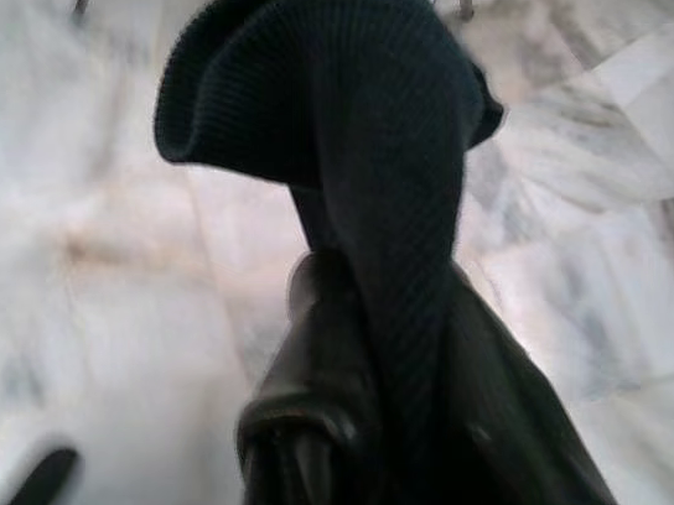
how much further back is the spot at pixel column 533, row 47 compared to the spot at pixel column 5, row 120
Around 0.195m
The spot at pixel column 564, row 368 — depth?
Around 0.846m
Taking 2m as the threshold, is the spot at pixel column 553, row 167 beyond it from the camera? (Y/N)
N
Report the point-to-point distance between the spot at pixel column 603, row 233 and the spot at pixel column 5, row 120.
Around 1.204m
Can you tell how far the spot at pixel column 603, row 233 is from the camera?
Around 0.953m
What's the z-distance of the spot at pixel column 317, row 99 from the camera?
Around 0.068m
